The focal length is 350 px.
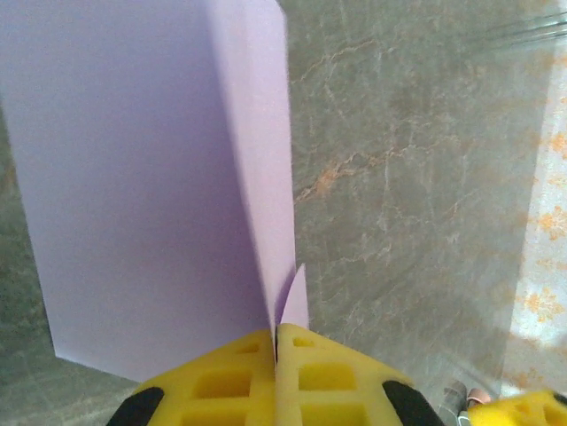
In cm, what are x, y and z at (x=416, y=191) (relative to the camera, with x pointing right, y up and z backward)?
(10.0, 1.6, -25.2)

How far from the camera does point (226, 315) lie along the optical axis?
122 mm

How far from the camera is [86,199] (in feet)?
0.30

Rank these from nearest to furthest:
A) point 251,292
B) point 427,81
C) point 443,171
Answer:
point 251,292 < point 427,81 < point 443,171

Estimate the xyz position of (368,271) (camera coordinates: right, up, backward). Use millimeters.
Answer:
(55, -35, -215)

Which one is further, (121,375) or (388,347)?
(388,347)

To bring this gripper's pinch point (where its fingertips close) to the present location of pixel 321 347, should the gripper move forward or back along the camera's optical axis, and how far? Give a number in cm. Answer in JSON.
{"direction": "back", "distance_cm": 1.7}

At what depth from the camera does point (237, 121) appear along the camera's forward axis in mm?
121

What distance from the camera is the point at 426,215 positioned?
0.27m

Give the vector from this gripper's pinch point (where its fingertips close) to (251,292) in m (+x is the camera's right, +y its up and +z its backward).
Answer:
(-0.012, 0.006, -0.036)

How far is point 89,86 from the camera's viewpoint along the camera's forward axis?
8.7 cm

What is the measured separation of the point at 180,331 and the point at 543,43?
63.5 cm

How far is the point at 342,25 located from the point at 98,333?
0.17 metres

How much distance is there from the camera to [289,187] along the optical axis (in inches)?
6.09

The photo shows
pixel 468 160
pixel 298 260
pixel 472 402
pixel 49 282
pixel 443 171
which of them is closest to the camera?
pixel 49 282

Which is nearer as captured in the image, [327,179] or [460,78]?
[327,179]

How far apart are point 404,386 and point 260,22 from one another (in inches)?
5.00

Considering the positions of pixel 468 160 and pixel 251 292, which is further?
pixel 468 160

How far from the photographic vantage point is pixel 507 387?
2.015 feet

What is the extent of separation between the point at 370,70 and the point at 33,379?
0.20 metres

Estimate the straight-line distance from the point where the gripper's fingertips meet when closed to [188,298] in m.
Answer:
0.04

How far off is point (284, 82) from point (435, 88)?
160 millimetres

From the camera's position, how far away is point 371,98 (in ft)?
0.64

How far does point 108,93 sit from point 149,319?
0.216ft

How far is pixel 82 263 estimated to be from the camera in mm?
94

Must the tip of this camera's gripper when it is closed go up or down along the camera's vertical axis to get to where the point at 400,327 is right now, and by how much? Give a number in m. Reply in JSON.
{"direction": "down", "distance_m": 0.050}

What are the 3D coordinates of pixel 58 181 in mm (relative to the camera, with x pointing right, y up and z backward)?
(-56, 8, -88)
